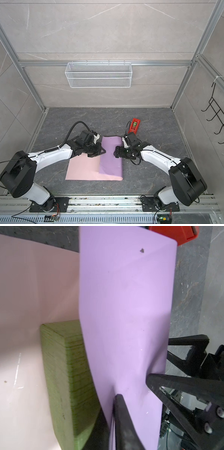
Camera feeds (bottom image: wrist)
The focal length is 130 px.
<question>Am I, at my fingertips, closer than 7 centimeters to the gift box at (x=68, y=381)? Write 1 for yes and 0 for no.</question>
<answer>1</answer>
